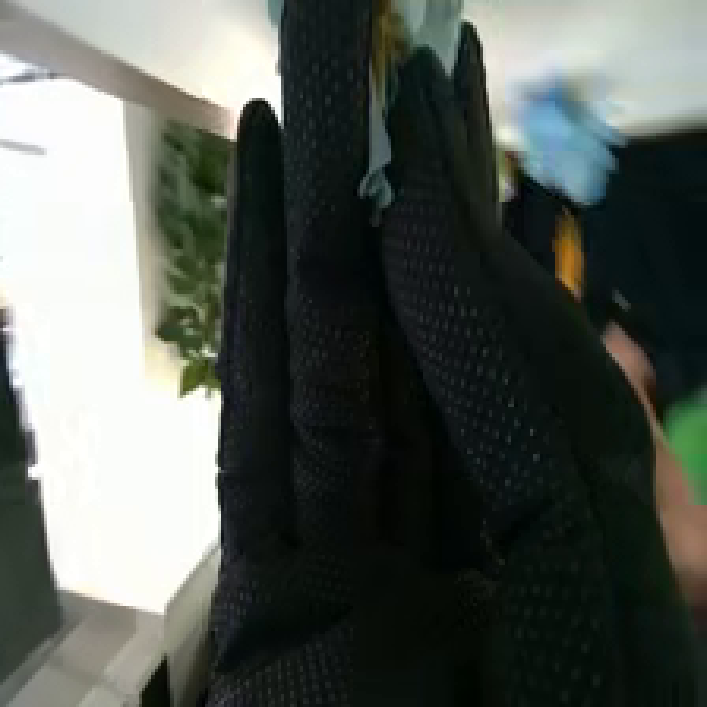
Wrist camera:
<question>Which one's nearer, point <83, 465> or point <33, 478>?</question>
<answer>point <33, 478></answer>
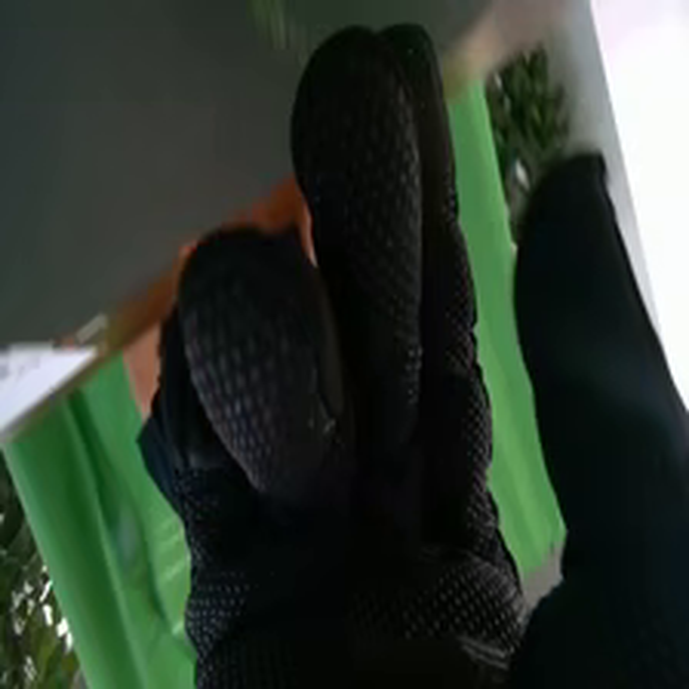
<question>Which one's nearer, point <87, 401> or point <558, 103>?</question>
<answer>point <87, 401></answer>
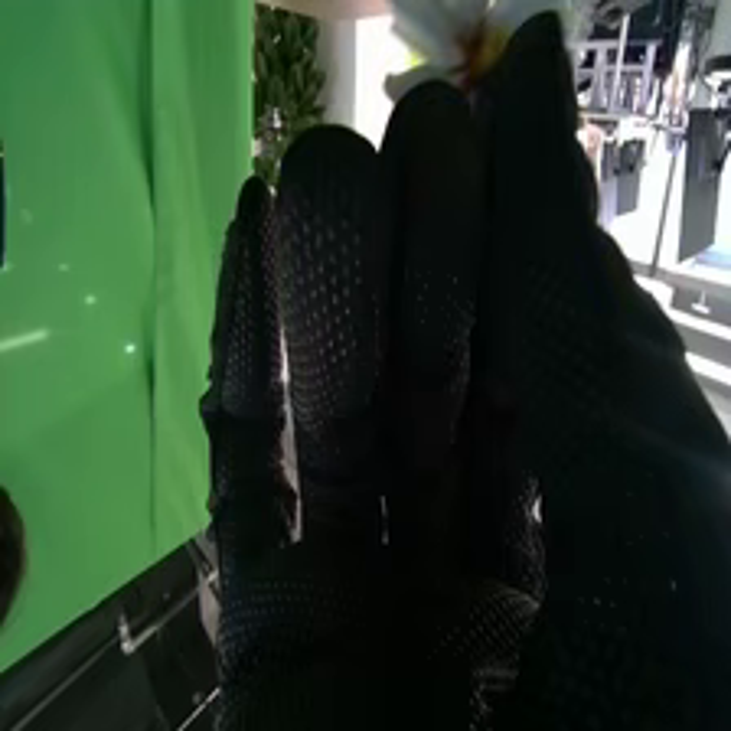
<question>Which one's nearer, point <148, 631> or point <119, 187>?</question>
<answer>point <119, 187></answer>
